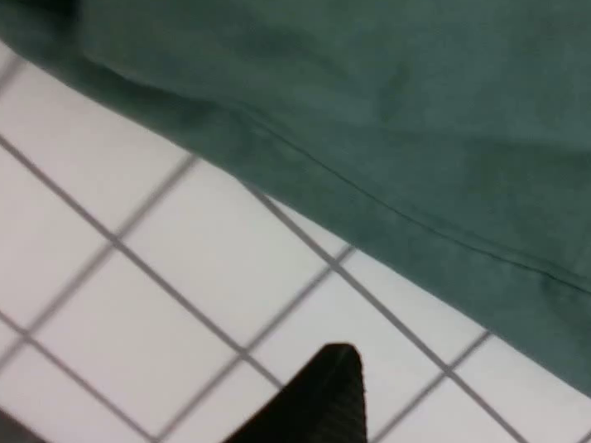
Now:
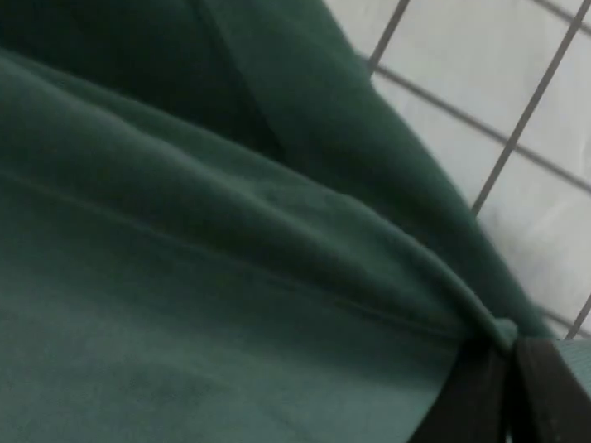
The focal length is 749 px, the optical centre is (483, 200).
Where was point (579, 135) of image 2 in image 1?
out of view
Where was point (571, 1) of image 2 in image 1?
out of view
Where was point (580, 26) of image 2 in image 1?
out of view
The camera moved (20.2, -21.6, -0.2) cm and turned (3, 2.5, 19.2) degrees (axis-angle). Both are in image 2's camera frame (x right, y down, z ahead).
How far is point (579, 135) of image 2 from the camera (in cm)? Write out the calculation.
In image 1: out of view, so can't triangulate
Estimated depth ~ 22.8 cm
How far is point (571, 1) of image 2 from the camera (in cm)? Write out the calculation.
In image 1: out of view, so can't triangulate
Estimated depth ~ 22.1 cm
